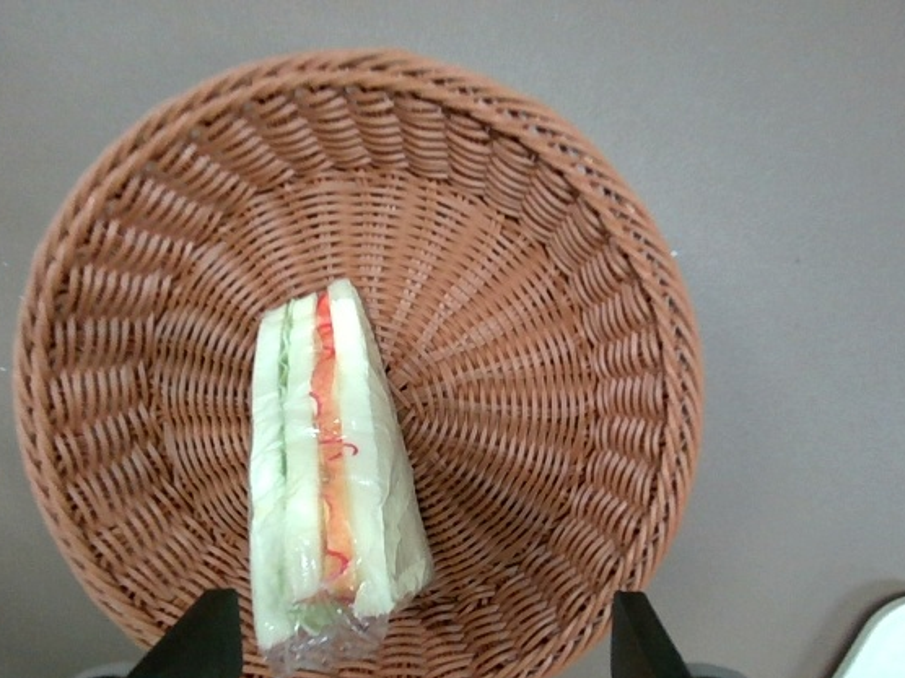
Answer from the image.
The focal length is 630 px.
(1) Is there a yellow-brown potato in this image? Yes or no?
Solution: No
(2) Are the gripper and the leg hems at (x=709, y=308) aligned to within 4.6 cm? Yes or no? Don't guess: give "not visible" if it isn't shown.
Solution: not visible
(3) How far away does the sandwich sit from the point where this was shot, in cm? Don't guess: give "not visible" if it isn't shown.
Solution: 22.9
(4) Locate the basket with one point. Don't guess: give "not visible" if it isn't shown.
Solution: (x=572, y=324)
